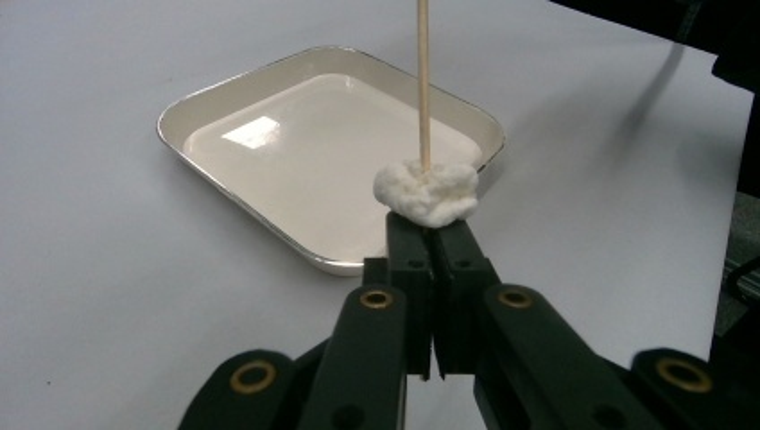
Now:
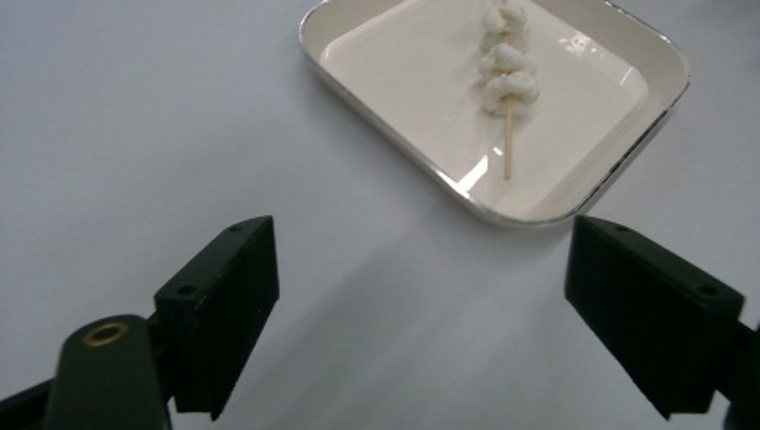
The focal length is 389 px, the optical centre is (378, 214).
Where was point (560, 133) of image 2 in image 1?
hidden
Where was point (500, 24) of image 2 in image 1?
[347, 110]
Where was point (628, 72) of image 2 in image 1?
[463, 140]
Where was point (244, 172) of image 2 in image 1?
[91, 253]
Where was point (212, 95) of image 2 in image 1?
[69, 186]
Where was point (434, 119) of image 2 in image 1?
[288, 189]
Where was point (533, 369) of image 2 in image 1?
hidden
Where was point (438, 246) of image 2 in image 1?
[284, 302]
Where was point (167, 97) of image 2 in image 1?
[18, 191]
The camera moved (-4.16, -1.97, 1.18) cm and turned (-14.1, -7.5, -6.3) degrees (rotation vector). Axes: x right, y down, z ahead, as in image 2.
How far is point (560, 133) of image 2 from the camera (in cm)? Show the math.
Match in image 1: hidden, so can't triangulate
Depth ≈ 18.1 cm
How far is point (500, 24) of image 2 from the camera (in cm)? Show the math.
Match in image 1: (347, 110)
Lens distortion: small
Without the rotation = (347, 110) rotated by (14.1, 7.5, 6.3) degrees = (416, -2)
Disparity in x = 416 − 500 = -84 px
Pixels from centre = 416 − 378 = 38 px
Depth = (focal length × move right − pixels from centre × move ahead) ÷ disparity = (389 × (-4.16) − 38 × 1.18) ÷ (-84) = (-1618.24 − 44.84) ÷ (-84) = -1663.08 ÷ (-84) = 19.8 cm
